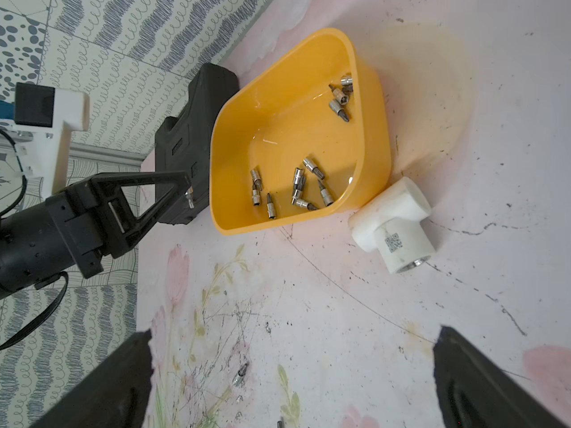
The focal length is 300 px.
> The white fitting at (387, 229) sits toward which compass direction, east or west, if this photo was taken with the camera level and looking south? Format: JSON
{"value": "west"}
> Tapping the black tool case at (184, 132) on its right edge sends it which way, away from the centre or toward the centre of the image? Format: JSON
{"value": "away from the centre"}
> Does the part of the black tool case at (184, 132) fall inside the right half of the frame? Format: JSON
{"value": "no"}
